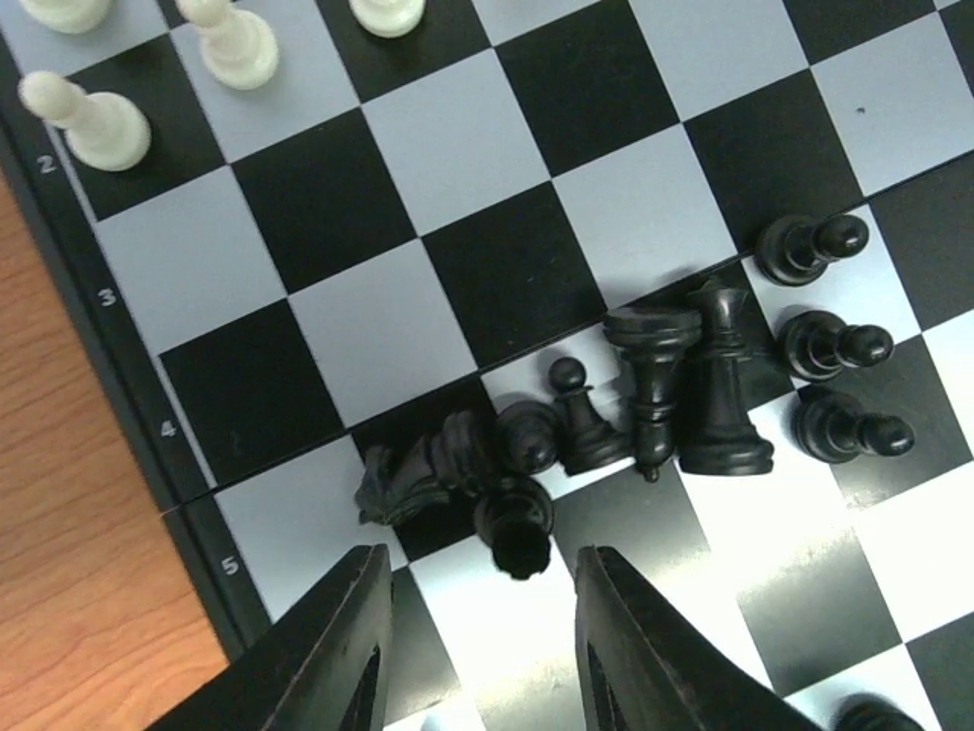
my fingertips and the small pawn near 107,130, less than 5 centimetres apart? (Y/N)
N.
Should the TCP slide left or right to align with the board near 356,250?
Left.
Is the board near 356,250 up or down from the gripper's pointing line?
For pointing at the board near 356,250, the required vertical shift in the tool frame is up.
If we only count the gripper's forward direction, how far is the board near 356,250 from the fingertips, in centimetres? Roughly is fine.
I'd say 6 centimetres.
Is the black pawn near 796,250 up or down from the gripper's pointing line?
Go up.
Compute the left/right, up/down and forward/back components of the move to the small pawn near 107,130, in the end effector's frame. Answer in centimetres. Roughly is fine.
Move 8 centimetres to the left, 6 centimetres up and 6 centimetres forward.
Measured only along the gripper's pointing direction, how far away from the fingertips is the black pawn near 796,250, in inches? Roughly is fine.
2 inches along the approach axis.
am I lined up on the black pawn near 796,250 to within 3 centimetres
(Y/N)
N.
